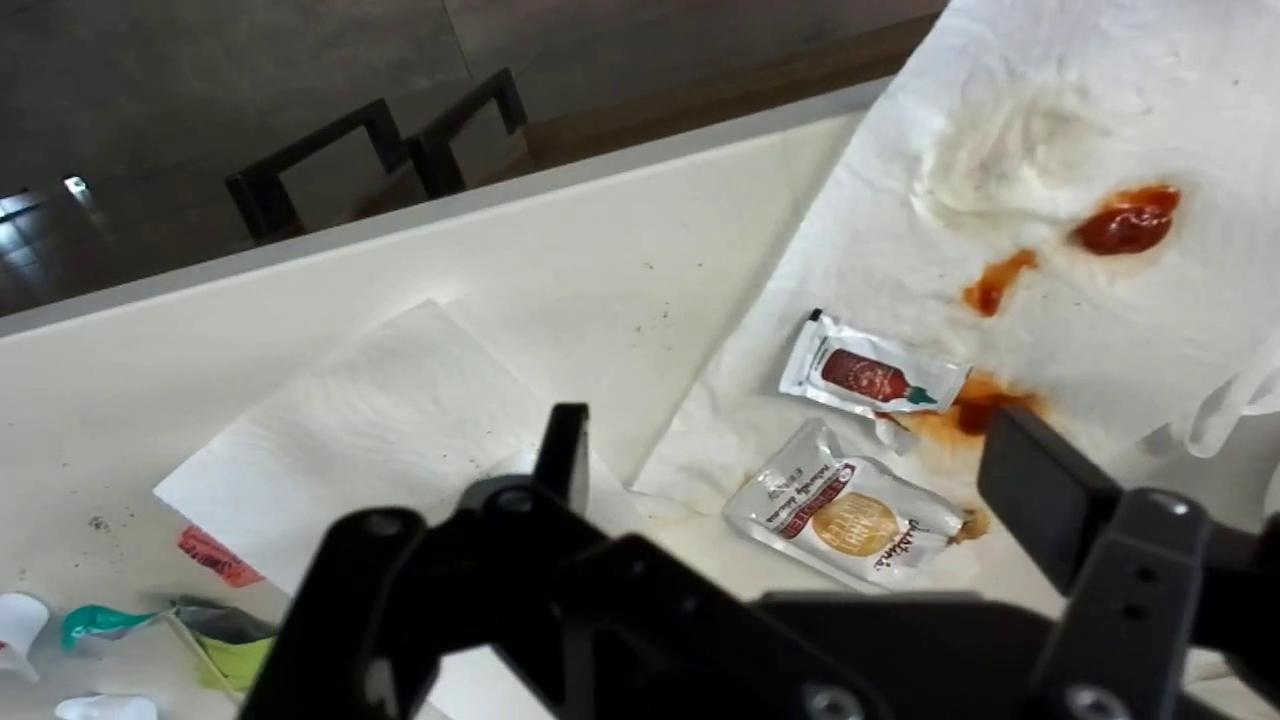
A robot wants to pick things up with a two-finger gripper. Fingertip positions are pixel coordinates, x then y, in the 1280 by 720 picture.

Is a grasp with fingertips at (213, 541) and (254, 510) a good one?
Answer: Yes

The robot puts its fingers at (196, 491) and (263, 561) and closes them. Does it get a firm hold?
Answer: No

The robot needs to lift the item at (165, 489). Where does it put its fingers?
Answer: [[202, 549], [255, 488]]

